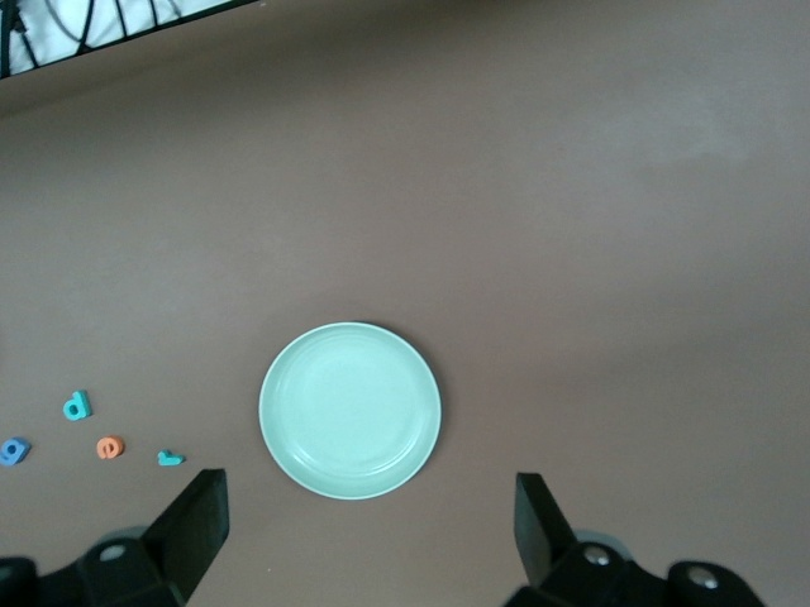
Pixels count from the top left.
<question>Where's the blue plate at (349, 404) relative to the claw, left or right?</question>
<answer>Left.</answer>
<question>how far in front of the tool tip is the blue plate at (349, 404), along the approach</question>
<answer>~38.3 cm.</answer>
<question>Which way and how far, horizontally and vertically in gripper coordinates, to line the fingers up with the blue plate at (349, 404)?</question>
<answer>5.1 cm left and 9.7 cm down.</answer>
